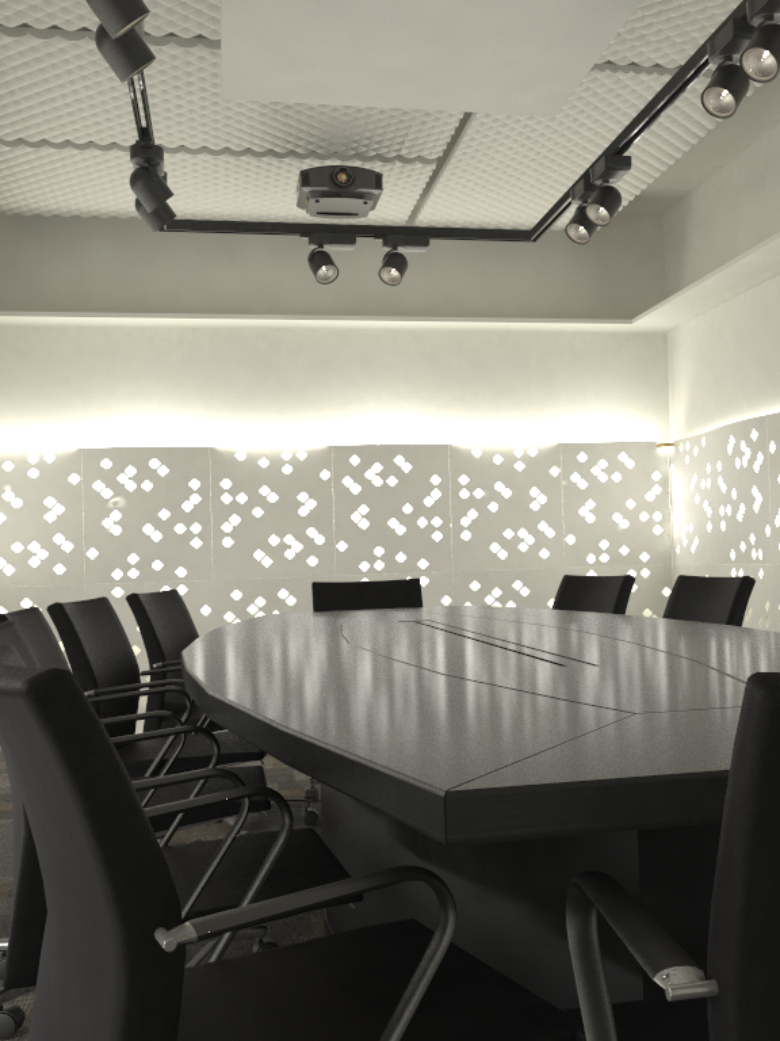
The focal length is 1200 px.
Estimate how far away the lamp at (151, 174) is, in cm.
356.5
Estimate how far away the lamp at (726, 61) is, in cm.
289.4
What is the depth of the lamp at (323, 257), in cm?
453.7
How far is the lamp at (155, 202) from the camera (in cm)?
378.2
